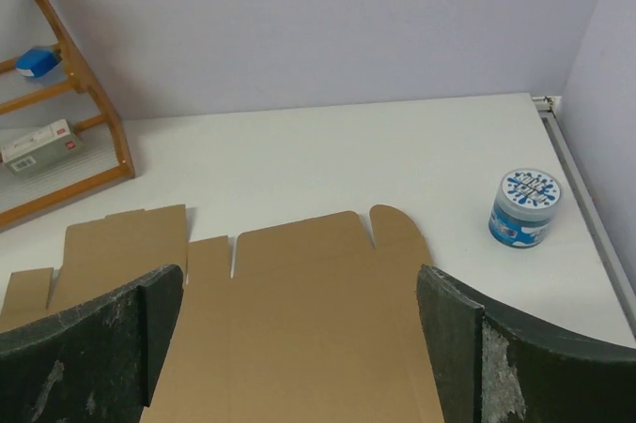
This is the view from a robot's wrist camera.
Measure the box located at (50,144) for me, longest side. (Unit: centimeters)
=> around 11.3 centimeters
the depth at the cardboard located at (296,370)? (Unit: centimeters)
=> around 42.4 centimeters
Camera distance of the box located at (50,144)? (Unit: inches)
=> around 25.9 inches
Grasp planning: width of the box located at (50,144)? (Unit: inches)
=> around 2.3 inches
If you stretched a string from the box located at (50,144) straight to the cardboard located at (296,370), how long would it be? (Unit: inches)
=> around 21.7 inches
